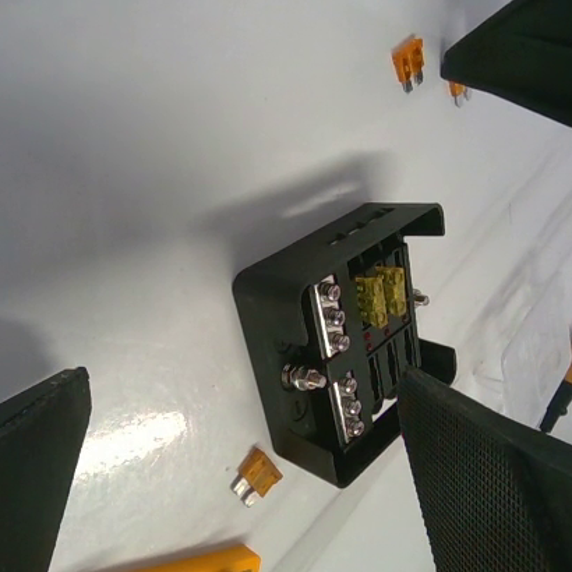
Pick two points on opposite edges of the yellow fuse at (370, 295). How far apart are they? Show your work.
Actual size ≈ 1.8 cm
Opposite edges: (369, 278), (374, 325)
Size in pixels = √((374 − 369)² + (325 − 278)²) = 47 px
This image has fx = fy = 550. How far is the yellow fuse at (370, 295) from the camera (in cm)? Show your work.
Distance from the camera = focal length × actual size ÷ size in pixels = 550 × 1.8 ÷ 47 = 21.1 cm
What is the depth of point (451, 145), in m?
0.274
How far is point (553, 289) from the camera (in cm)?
39.5
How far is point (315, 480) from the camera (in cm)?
24.7
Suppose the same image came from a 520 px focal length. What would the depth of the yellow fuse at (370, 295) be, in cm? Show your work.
Distance from the camera = focal length × actual size ÷ size in pixels = 520 × 1.8 ÷ 47 = 19.9 cm
